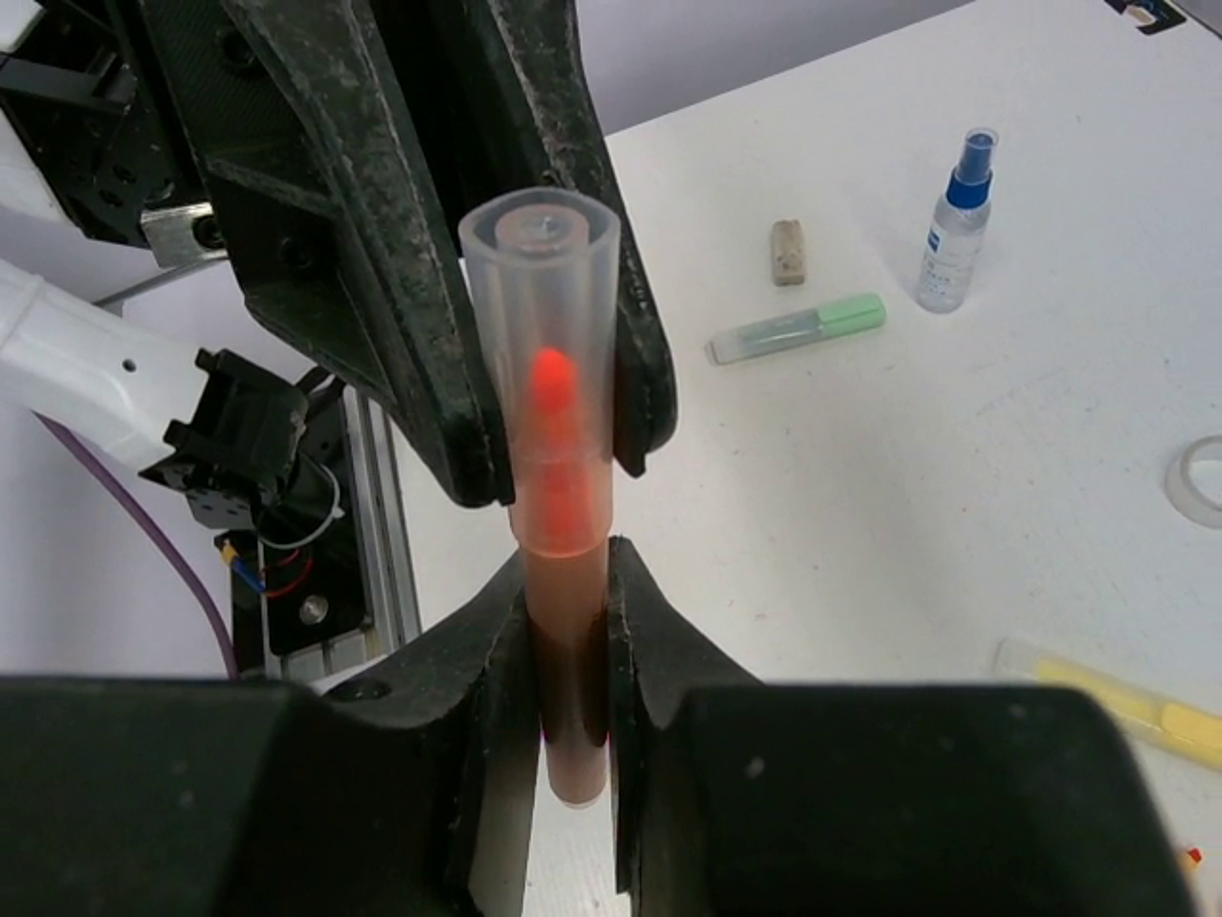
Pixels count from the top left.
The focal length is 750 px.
Q1. Before I pick it up, is the blue-capped bottle wider than 2.9 in? True or false?
A1. false

Q2. How far is the small eraser from me, looking through this camera? A rough figure will do.
A2. about 21 in

Q3. Straight-line distance, the green highlighter at [799, 327] to the small eraser at [787, 251]? A rough figure will do.
A3. about 3 in

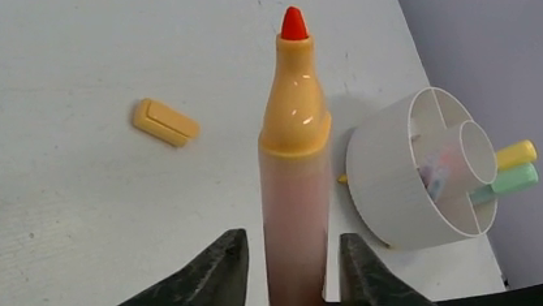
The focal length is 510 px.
Q4. Before I pick it up, is the small orange block wider than 2 in? True or false?
A4. false

Q5. How far is the small orange block from me, looking through this camera? A rough figure will do.
A5. about 14 in

Q6. Straight-line distance, the yellow pen at [513, 151] to the small orange block at [163, 123]? A rough figure will do.
A6. about 13 in

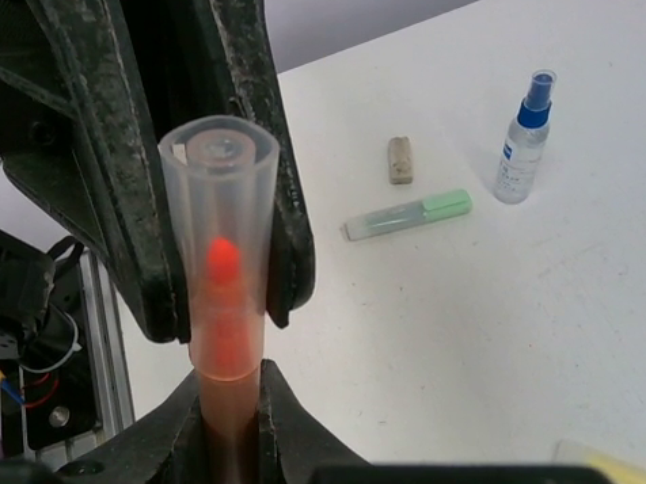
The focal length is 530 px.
Q7. How far is the blue-capped spray bottle from me, looking through this camera? A rough figure will do.
A7. about 17 in

Q8. Straight-line distance, the small eraser at [399, 160] to the blue-capped spray bottle at [521, 134]? A rough figure will do.
A8. about 5 in

